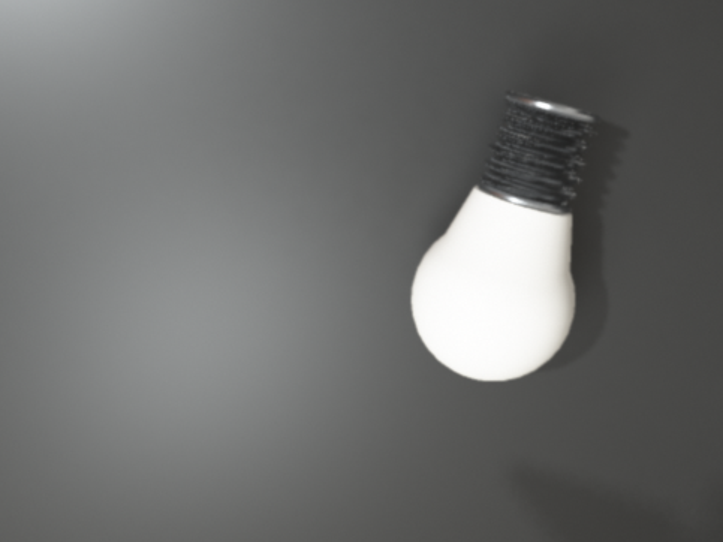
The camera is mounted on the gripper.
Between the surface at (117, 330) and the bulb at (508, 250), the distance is 0.122 meters.
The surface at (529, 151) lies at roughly 0.226 meters from the camera.
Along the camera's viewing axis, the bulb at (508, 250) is 0.222 meters out.
